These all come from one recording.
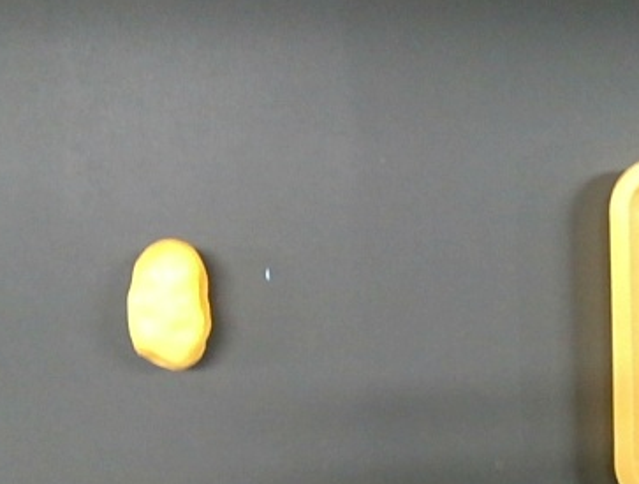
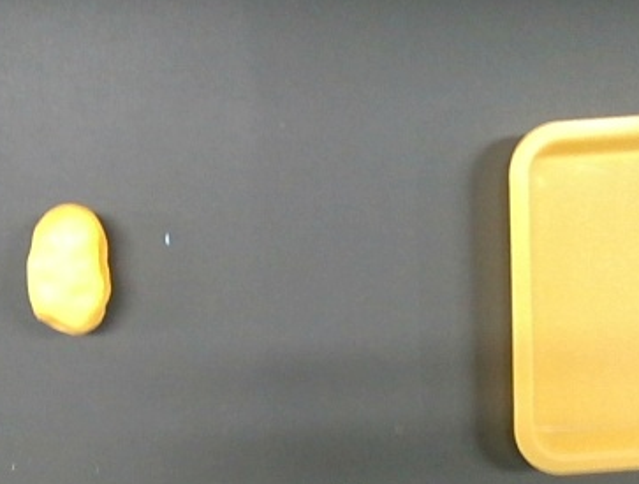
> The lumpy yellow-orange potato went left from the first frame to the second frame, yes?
yes
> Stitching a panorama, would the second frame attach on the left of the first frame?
no
